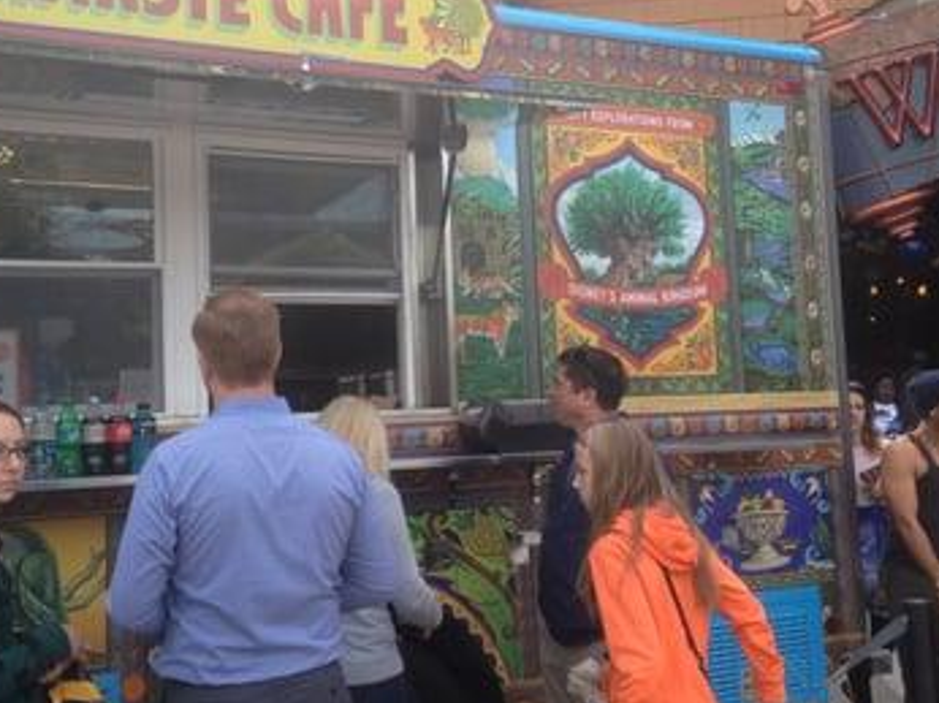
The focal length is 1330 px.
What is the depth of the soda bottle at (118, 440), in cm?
407.4
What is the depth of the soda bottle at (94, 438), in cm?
403.9
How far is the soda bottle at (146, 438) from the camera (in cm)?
417.2
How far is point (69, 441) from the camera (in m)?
4.039
